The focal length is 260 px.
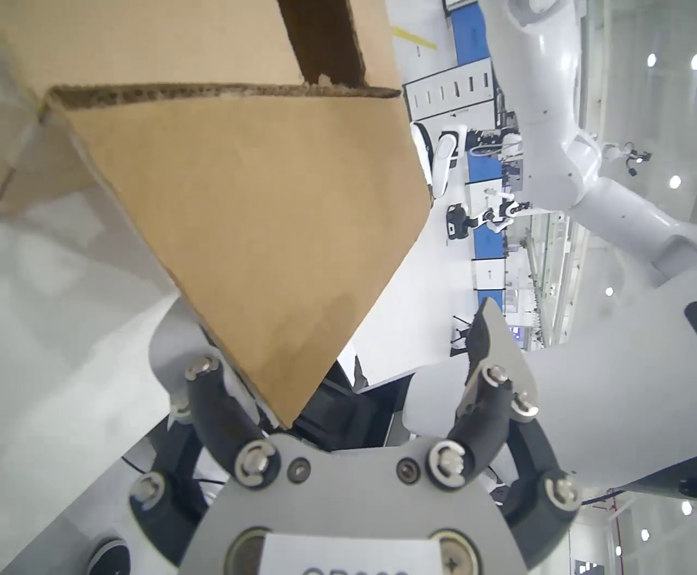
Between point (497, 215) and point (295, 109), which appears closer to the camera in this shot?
point (295, 109)

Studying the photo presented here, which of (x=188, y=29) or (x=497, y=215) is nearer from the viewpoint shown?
(x=188, y=29)

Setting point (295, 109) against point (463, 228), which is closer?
point (295, 109)

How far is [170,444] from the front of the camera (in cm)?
7.5

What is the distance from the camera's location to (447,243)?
420.2cm

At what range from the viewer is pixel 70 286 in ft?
0.545

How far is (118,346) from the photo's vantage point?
0.626 feet

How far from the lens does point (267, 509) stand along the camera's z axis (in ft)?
0.176

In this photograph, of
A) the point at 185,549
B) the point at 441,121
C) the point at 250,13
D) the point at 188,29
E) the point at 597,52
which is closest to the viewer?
the point at 185,549

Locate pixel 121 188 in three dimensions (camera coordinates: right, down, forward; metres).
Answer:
(-0.063, -0.027, 0.068)

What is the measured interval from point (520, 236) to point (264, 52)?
673.1 cm

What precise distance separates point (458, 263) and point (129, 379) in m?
4.997

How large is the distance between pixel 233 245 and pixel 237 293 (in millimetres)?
18

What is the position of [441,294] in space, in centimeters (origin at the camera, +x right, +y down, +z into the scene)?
(131.0, 9.6, 388.8)

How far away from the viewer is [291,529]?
0.051m

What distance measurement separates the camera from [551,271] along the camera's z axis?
544.8 centimetres

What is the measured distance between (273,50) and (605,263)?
673.8 cm

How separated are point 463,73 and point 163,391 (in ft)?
10.322

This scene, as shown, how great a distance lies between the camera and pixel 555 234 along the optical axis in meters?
5.223

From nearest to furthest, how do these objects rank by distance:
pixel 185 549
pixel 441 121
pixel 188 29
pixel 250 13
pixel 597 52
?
1. pixel 185 549
2. pixel 188 29
3. pixel 250 13
4. pixel 441 121
5. pixel 597 52

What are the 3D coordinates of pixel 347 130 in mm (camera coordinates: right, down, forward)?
(-4, -103, 168)

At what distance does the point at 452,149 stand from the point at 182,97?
85.98 inches

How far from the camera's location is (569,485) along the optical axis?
62mm
